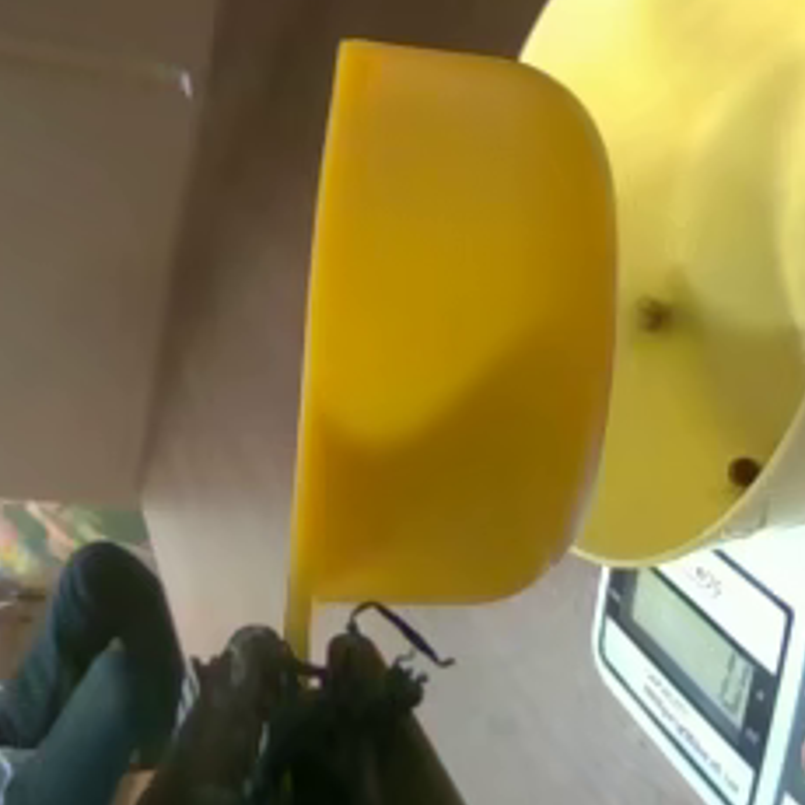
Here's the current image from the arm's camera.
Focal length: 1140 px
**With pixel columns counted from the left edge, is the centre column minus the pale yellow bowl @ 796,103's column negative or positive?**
negative

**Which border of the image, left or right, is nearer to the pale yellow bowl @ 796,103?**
right

